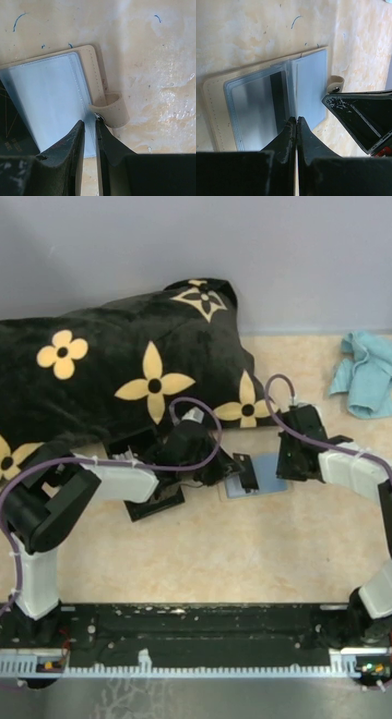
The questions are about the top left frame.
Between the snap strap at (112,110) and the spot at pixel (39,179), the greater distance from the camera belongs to the snap strap at (112,110).
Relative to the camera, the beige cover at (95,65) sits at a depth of 5.6 in.
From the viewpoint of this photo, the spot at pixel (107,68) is 5.6 in away.
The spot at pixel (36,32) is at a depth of 5.6 in.
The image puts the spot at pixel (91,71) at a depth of 5.7 in.
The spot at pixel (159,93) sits 5.6 in from the camera.
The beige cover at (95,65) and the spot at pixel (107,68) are 0.4 in apart.
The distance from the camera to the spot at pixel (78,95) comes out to 5.9 in.
